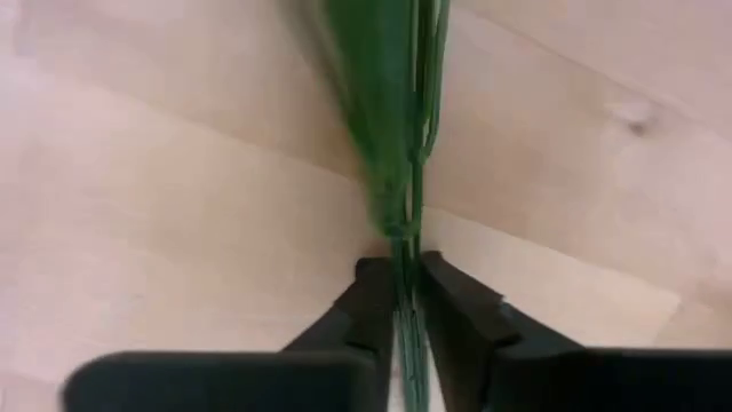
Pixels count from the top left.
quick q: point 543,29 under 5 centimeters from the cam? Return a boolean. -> False
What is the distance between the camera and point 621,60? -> Looks like 8.1 centimeters.
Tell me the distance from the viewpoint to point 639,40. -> Depth: 8.0 centimeters.
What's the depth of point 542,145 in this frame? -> Roughly 8.7 centimeters from the viewpoint.
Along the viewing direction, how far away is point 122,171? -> Depth: 8.2 centimeters.
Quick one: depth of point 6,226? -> Depth: 8.4 centimeters.
